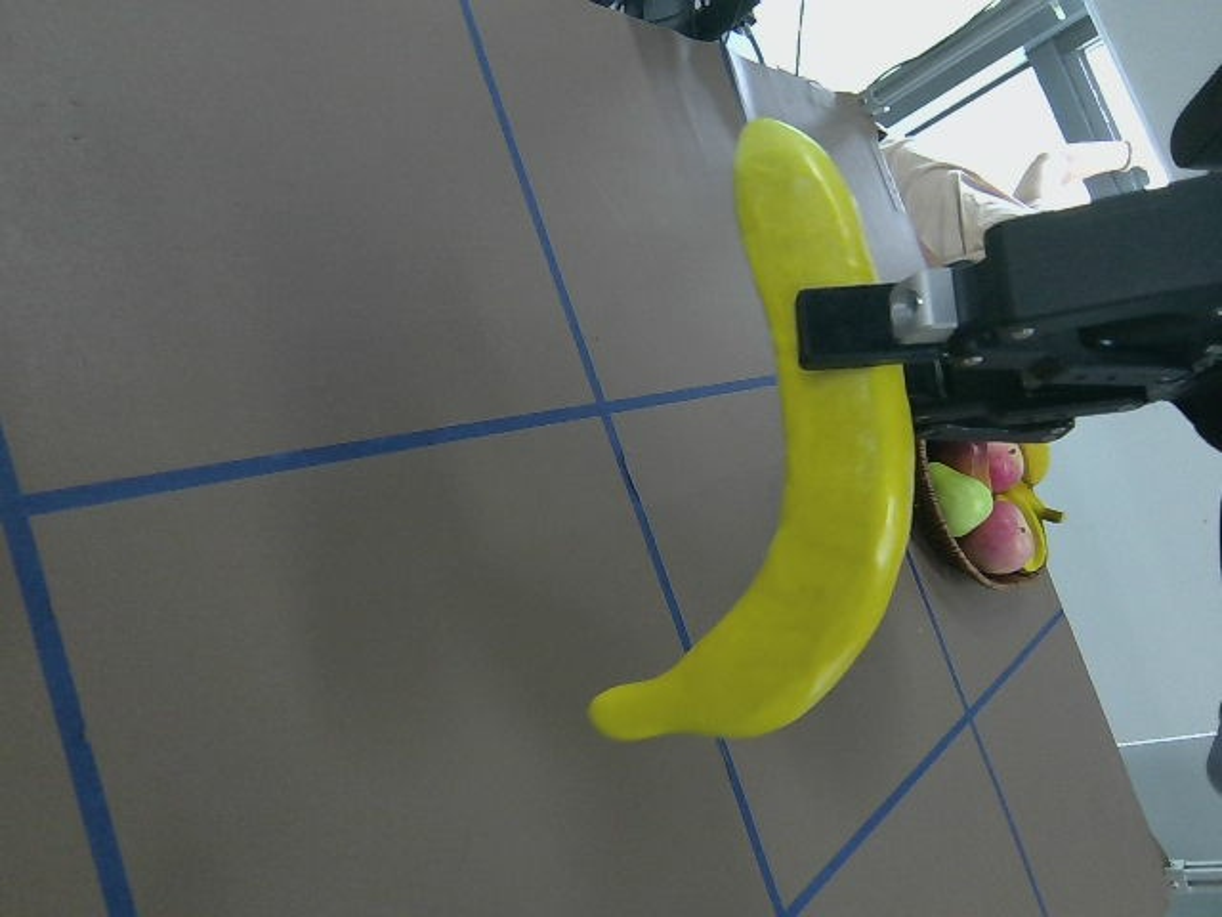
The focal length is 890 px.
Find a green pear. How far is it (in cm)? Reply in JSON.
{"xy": [965, 497], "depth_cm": 96.5}
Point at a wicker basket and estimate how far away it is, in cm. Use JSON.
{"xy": [930, 524], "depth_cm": 98.5}
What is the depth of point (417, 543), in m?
0.52
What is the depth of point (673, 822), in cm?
59.3
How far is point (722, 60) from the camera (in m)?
1.01
